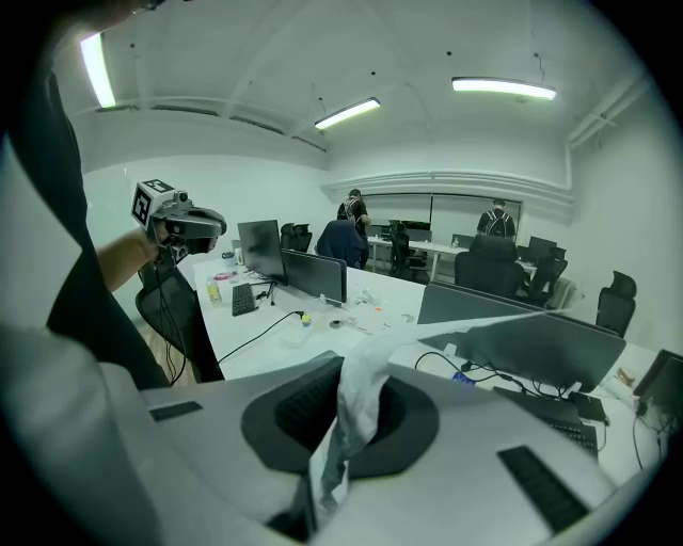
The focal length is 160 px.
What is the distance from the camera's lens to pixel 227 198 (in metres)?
2.336

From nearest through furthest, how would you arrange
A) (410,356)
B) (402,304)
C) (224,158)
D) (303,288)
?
1. (410,356)
2. (402,304)
3. (303,288)
4. (224,158)

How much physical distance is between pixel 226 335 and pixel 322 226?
3878mm

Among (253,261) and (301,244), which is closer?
(253,261)

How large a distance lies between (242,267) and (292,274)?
919 millimetres

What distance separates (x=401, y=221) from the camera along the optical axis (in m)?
3.491

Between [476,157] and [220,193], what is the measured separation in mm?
4568

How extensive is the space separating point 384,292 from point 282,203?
3.164 metres

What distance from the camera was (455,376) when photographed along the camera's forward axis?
1.316 feet

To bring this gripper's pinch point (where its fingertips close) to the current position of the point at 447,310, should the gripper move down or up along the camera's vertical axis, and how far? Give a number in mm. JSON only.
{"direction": "down", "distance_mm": 66}

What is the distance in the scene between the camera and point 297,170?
330.7cm

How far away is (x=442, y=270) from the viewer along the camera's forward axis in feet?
10.555

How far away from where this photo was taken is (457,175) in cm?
210.9

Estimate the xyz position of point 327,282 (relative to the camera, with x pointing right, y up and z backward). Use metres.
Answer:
(-0.092, -0.038, -0.830)

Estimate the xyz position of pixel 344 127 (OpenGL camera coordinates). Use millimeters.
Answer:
(-17, 3820, -3313)

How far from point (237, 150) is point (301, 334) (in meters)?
3.561

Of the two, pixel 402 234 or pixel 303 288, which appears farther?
pixel 402 234

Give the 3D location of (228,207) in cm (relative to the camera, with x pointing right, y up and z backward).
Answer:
(-205.5, 119.7, -237.8)

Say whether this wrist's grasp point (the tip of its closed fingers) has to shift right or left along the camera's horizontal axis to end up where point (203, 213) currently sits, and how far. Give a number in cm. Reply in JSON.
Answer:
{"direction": "left", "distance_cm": 25.7}

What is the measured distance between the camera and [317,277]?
2.863ft

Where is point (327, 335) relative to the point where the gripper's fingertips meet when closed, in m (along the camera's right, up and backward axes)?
(-0.067, -0.199, -0.537)

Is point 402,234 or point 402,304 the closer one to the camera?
point 402,304

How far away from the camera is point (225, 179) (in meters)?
2.229

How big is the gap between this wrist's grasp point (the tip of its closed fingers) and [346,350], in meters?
0.425

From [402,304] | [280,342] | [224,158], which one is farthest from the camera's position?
[224,158]

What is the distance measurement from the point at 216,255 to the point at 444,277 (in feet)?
14.723

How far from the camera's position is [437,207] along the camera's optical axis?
9.964 feet
